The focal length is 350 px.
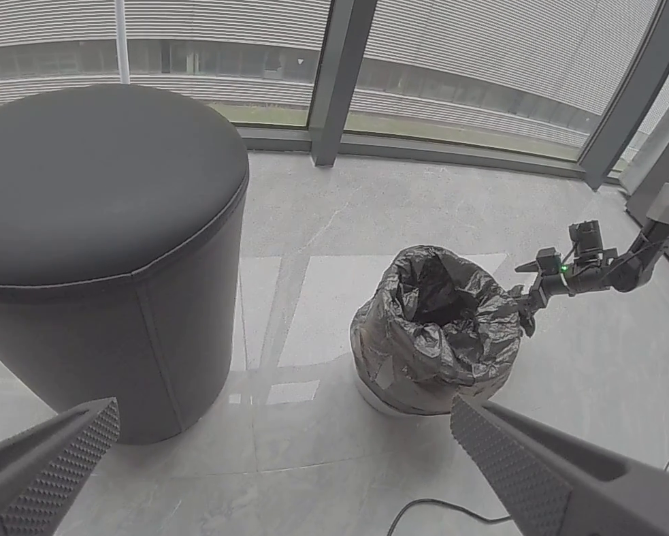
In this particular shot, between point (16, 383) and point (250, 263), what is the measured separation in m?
0.54

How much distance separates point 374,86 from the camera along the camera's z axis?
108.1 centimetres

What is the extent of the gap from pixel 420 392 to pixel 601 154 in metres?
1.74

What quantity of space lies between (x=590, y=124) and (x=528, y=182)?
53.0cm

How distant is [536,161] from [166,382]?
169.4 cm

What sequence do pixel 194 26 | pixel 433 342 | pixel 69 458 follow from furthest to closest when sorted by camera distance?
pixel 194 26, pixel 433 342, pixel 69 458

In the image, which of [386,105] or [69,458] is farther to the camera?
[386,105]

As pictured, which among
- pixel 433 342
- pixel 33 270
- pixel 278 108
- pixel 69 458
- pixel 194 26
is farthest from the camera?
pixel 278 108

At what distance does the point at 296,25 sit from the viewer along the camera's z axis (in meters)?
0.86

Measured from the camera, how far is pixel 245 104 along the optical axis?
3.371 ft

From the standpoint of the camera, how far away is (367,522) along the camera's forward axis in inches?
20.28

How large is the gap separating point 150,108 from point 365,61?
899mm

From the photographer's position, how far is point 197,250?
0.795ft

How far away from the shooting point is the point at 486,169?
1.41 meters

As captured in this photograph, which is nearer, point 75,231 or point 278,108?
point 75,231

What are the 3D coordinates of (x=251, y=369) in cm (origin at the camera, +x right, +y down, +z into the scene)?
(-14.9, 19.0, 63.4)

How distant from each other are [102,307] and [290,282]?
0.58 metres

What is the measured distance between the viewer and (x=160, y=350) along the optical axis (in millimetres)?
286

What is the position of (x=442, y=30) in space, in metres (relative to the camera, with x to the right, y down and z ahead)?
(0.370, -0.739, 0.967)

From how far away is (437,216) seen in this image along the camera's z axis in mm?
1083

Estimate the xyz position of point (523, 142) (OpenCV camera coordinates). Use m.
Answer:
(0.874, -0.541, 1.463)

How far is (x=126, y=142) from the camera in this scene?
10.23 inches

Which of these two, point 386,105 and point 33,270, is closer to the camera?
point 33,270
